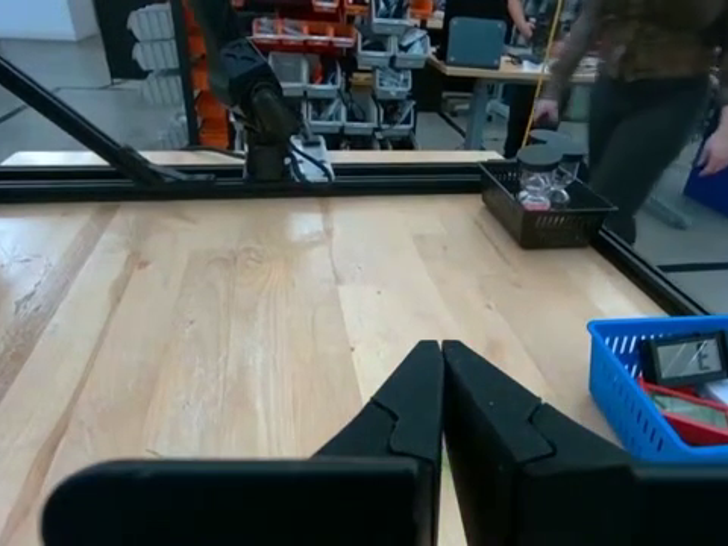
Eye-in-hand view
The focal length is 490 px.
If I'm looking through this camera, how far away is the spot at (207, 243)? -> 52.5 centimeters
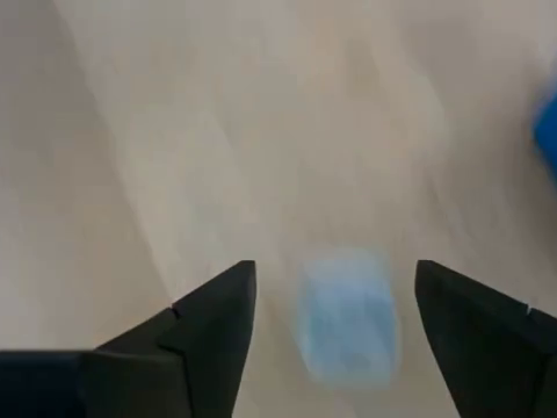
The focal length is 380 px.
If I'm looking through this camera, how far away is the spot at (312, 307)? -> 14.6 centimeters
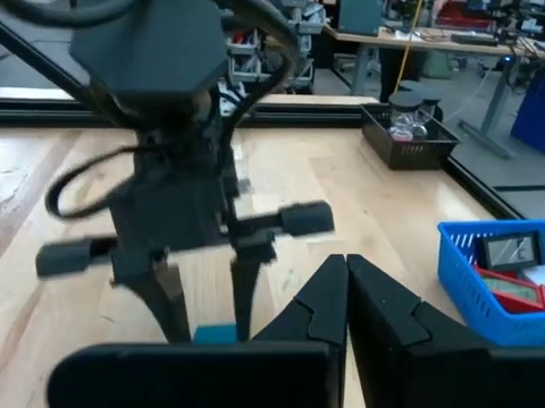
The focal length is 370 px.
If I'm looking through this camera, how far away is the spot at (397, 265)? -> 36.5 centimeters
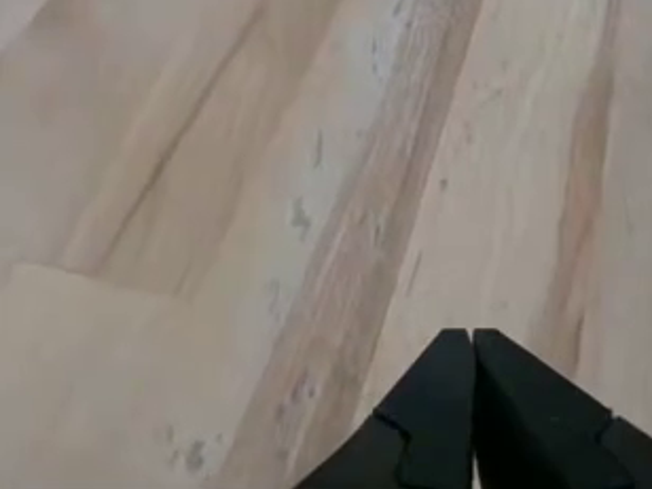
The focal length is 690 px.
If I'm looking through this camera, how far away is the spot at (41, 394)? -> 16.2 centimeters
